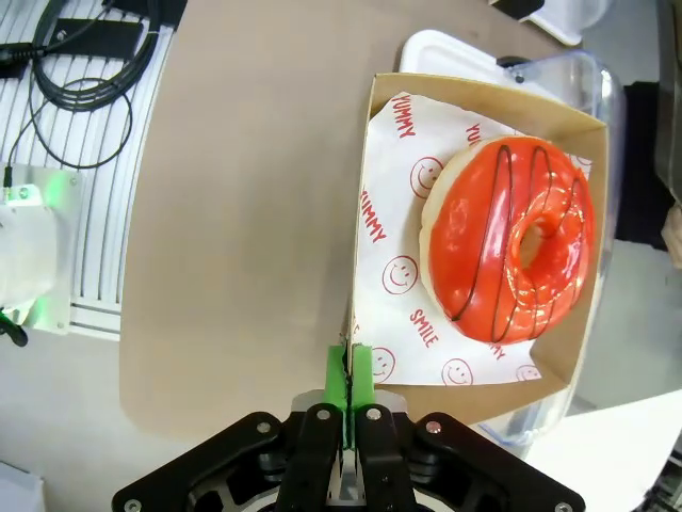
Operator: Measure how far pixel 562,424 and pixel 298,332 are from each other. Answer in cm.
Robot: roughly 62.7 centimetres
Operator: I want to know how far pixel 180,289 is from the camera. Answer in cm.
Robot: Looks like 39.0 centimetres.
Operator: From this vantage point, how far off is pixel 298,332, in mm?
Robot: The depth is 439 millimetres.
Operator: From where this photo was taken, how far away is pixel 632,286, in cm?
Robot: It's 199.5 centimetres away.
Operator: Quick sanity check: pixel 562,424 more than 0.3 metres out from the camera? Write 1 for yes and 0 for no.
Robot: 1
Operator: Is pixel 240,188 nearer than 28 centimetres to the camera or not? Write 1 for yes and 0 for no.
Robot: 0
